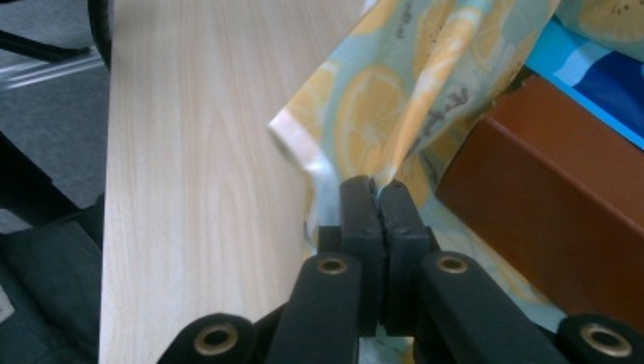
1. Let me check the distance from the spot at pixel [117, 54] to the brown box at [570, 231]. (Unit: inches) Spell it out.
Eleven inches
